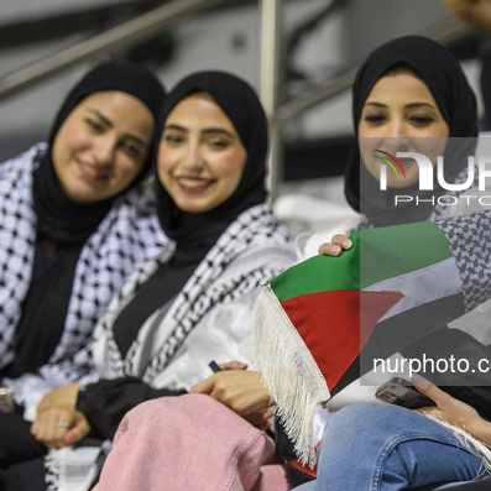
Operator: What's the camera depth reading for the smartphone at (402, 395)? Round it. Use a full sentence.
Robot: Seen from the camera, the smartphone at (402, 395) lies at a depth of 5 ft.
